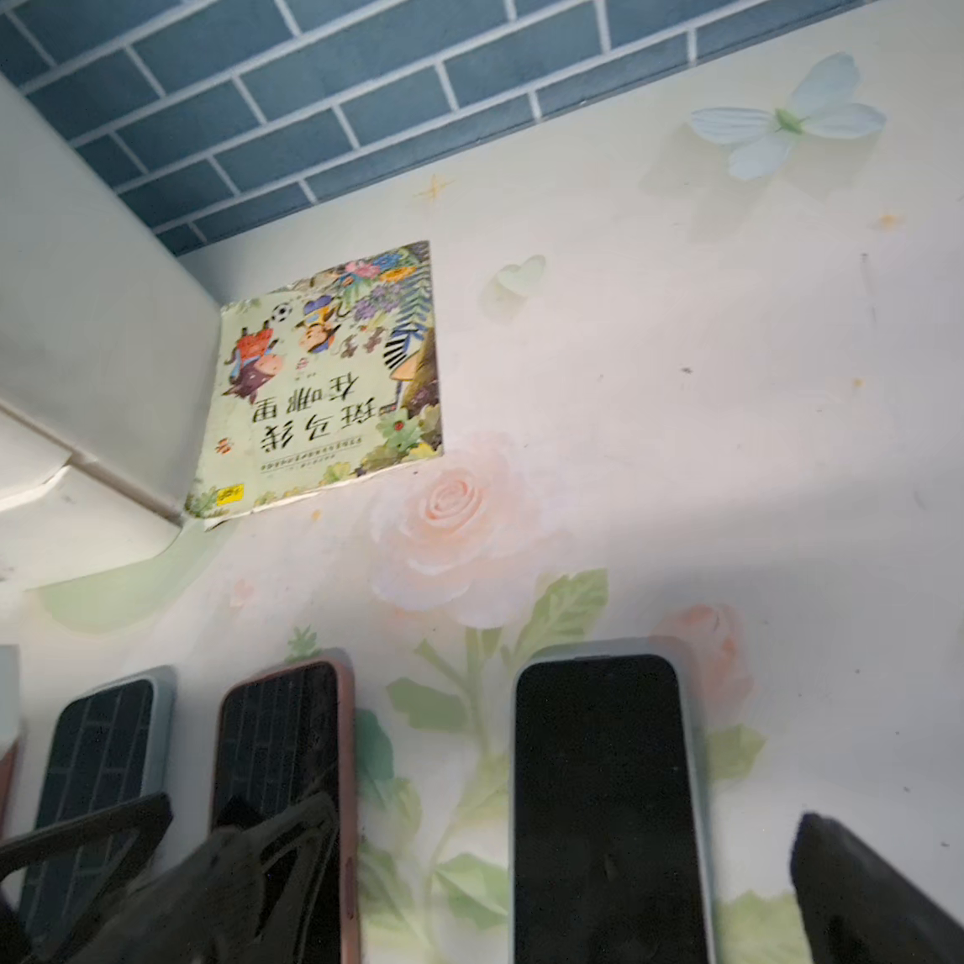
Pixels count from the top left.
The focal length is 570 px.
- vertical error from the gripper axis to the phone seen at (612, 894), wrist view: 121 mm down
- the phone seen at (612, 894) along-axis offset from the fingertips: 69 mm
